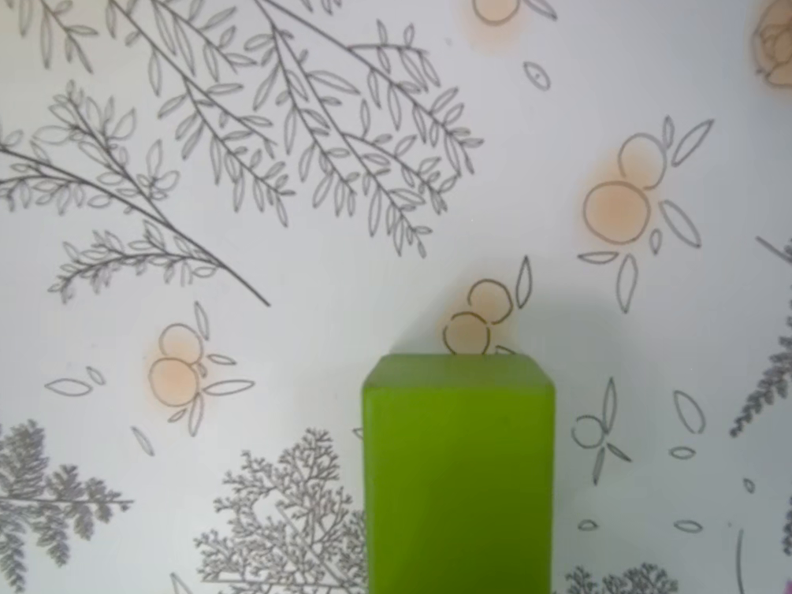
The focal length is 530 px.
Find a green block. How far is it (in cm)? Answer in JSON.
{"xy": [457, 412], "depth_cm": 8.1}
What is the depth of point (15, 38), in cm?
10.1
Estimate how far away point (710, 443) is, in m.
0.112
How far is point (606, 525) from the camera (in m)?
0.114
